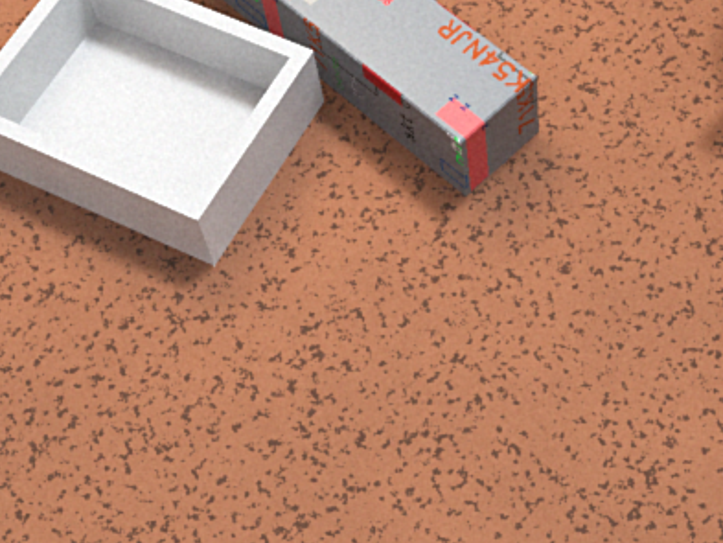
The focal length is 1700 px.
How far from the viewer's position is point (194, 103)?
2.346ft

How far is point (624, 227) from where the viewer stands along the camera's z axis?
667 millimetres

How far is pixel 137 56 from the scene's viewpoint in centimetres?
73.1

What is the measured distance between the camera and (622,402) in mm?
630

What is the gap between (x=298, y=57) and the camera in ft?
2.234

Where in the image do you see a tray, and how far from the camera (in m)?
(142, 107), 0.717 m

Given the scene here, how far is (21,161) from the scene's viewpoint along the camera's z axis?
0.691 m

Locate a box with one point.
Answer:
(341,10)

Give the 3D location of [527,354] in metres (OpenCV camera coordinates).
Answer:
(0.063, 0.032, 0.644)

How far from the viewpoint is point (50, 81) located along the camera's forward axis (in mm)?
728

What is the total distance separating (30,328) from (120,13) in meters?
0.145

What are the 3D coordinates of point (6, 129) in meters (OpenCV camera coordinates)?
(-0.140, -0.056, 0.679)

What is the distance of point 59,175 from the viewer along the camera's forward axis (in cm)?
68.3
